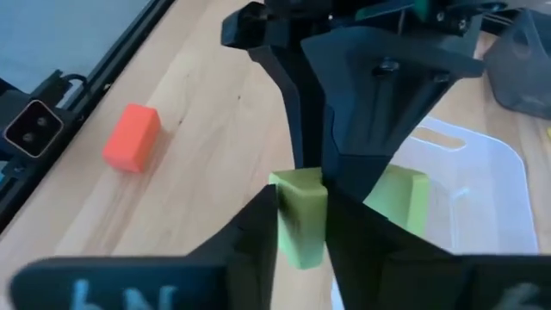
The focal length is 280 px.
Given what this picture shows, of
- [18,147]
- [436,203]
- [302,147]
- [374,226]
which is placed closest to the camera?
[374,226]

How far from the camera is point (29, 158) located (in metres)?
0.25

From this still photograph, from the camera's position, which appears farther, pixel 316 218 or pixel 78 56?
pixel 78 56

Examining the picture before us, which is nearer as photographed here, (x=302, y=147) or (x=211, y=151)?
(x=302, y=147)

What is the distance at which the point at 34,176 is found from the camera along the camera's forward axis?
265mm

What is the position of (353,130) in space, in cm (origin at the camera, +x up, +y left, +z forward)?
(0.9, -2.9, 10.2)

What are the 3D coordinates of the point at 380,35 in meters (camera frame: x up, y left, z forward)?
(0.037, -0.033, 0.086)

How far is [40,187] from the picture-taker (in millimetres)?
266

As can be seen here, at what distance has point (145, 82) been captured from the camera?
0.34 m

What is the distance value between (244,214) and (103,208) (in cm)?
24.4

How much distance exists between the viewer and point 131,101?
32.3 cm

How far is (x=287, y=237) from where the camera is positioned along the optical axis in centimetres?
10.4

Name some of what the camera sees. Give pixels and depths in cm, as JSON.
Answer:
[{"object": "block", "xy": [300, 202], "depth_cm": 9.5}]

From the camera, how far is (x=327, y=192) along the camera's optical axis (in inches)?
3.86

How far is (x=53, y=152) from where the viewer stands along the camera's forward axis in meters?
0.28

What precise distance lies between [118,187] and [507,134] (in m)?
0.49

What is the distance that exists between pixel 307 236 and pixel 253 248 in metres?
0.04

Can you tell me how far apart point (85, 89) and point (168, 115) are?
0.10 m
